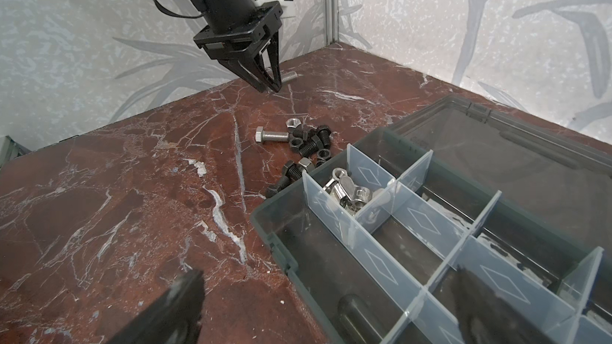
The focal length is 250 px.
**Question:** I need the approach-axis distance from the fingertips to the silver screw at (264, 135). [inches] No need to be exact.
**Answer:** 11

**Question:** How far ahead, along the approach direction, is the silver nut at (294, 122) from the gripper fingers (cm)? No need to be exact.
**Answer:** 32

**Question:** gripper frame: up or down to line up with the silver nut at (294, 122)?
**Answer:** down

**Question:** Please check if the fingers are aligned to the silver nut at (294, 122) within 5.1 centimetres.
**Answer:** No.

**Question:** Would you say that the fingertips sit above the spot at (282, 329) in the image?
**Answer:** Yes.

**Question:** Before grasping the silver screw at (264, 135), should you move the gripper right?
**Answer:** No.

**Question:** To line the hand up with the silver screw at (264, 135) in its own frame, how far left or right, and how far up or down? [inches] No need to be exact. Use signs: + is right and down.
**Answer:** (-4, 3)

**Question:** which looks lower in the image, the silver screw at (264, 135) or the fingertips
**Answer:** The fingertips.

